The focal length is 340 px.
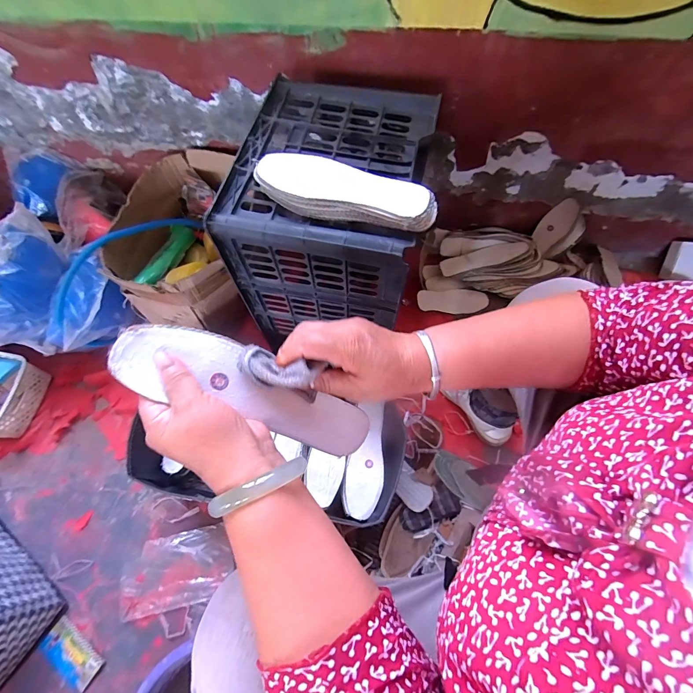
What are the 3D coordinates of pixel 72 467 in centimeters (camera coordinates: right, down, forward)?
(-63.8, 28.3, 78.9)

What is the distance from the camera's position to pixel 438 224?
94.0 centimetres

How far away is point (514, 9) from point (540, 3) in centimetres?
3.7

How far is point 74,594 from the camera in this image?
671mm

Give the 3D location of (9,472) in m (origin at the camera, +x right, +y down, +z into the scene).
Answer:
(-0.764, 0.286, 0.767)

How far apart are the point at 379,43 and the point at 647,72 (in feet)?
1.515

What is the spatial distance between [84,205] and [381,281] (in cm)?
79.9

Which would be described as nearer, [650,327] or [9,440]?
[650,327]

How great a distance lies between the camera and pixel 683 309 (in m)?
0.244

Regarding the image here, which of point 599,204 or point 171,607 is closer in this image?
point 171,607

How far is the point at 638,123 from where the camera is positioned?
65.1 cm

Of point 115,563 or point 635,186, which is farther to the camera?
point 635,186

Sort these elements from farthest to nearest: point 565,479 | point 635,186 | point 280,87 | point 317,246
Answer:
point 635,186
point 280,87
point 317,246
point 565,479

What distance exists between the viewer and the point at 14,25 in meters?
0.629

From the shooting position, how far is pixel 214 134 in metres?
0.788

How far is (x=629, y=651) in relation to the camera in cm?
13.8

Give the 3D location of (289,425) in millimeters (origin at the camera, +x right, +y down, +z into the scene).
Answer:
(-51, 70, 300)

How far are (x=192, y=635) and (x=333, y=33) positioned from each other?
1.124 metres

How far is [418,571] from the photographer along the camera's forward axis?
65.9 centimetres

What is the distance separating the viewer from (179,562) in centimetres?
69.1

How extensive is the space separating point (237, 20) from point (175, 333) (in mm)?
659

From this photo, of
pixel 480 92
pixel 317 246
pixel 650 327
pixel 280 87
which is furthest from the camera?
pixel 480 92

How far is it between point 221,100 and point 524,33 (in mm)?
579
